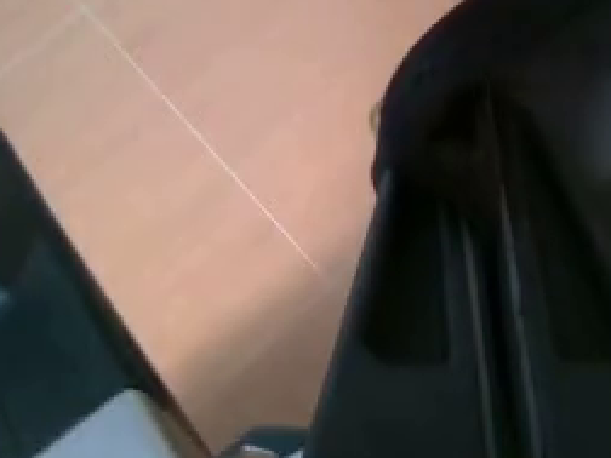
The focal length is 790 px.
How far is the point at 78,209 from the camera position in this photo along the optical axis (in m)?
1.528

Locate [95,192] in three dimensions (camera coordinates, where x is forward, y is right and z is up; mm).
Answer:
(1536, -383, 71)

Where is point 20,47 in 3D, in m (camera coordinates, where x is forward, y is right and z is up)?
(1.694, -0.582, 0.379)

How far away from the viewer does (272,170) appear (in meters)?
1.480

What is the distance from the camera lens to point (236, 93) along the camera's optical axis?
61.34 inches

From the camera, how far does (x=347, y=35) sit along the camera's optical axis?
1.558m

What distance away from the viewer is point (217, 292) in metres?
1.423

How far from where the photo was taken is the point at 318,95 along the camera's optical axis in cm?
152.1

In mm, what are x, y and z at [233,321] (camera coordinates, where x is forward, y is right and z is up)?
(1400, -116, -154)

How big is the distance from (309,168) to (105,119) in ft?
1.388

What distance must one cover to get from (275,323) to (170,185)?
33.6 centimetres

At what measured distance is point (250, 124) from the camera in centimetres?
152.7

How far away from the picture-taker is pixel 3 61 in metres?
1.689

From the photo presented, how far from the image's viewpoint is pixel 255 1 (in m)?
1.631
